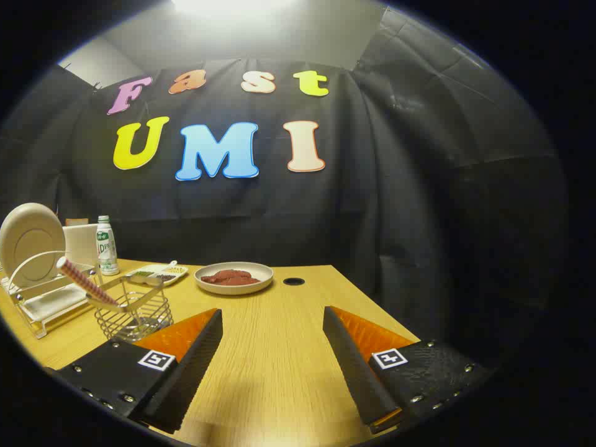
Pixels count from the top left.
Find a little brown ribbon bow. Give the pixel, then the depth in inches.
No little brown ribbon bow in view
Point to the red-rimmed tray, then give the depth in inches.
No red-rimmed tray in view
Locate a bottle with one point.
x=106, y=246
